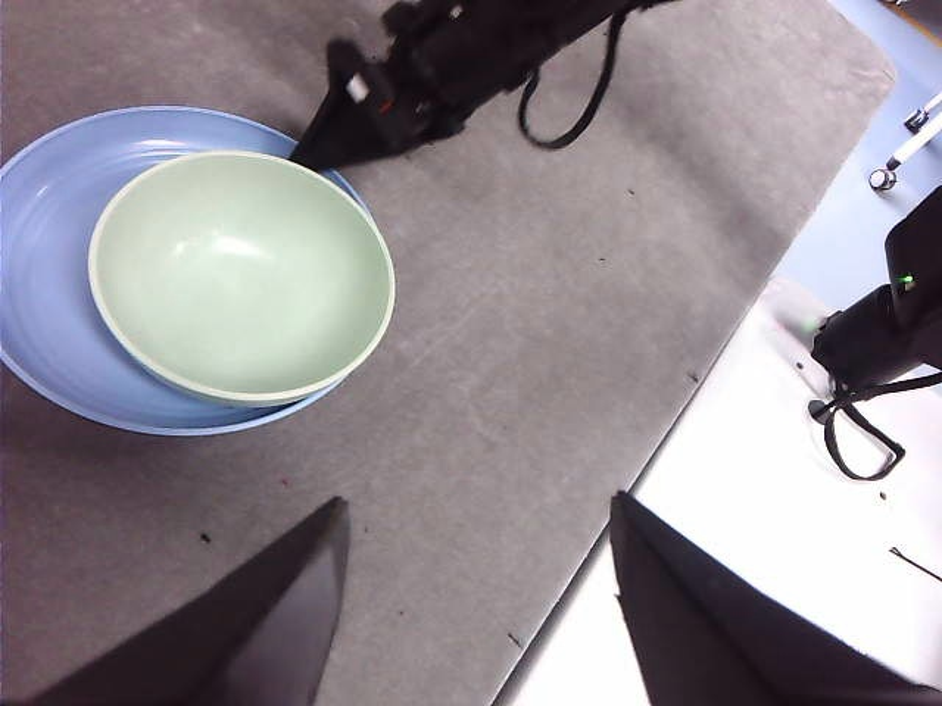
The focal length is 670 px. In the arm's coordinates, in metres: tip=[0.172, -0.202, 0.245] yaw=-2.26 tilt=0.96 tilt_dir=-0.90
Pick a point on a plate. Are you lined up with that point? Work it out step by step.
Plate: at (61, 349)
Spot straight below the gripper: (342, 676)
Offset right in the image ≈ -0.148 m
Offset up in the image ≈ 0.129 m
Image right, in the arm's axes = (cos(yaw), sin(yaw)) = (cos(-2.26), sin(-2.26)) = (-0.636, -0.772)
Image up, in the arm's axes = (-sin(yaw), cos(yaw)) = (0.772, -0.636)
Move = offset right * image right + offset up * image up = -0.148 * (-0.636, -0.772) + 0.129 * (0.772, -0.636) = (0.194, 0.032) m
New position = tip + move = (0.172, -0.202) + (0.194, 0.032) = (0.366, -0.170) m
Distance to move = sqrt(0.194^2 + 0.032^2) = 0.197 m
Lined up (within 0.02 m)? 0.197 >= 0.02, so no
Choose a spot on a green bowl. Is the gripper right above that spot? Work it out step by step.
Green bowl: at (240, 275)
Spot straight below the gripper: (342, 676)
Offset right in the image ≈ -0.081 m
Offset up in the image ≈ 0.194 m
Image right, in the arm's axes = (cos(yaw), sin(yaw)) = (cos(-2.26), sin(-2.26)) = (-0.636, -0.772)
Image up, in the arm's axes = (-sin(yaw), cos(yaw)) = (0.772, -0.636)
Move = offset right * image right + offset up * image up = -0.081 * (-0.636, -0.772) + 0.194 * (0.772, -0.636) = (0.201, -0.061) m
New position = tip + move = (0.172, -0.202) + (0.201, -0.061) = (0.373, -0.263) m
Distance to move = sqrt(0.201^2 + (-0.061)^2) = 0.210 m
Lined up (within 0.02 m)? 0.210 >= 0.02, so no
